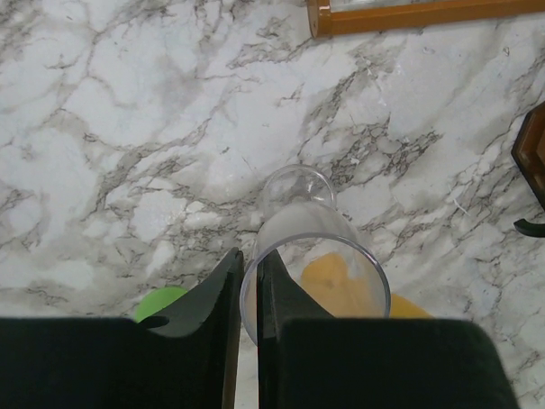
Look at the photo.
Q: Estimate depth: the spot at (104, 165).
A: 337 mm
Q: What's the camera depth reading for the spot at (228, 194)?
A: 346 mm
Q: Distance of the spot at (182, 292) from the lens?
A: 348 mm
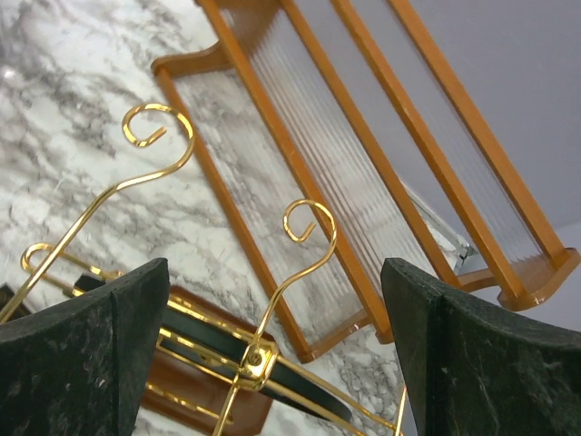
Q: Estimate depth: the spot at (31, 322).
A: 82 mm
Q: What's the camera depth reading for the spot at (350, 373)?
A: 526 mm
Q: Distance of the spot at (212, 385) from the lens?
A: 437 mm
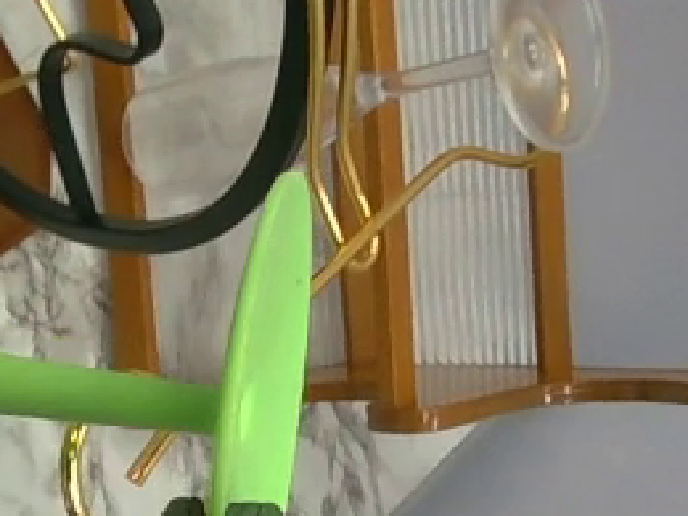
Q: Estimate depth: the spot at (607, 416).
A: 815 mm
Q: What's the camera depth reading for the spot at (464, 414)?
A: 462 mm
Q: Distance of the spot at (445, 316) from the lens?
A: 552 mm
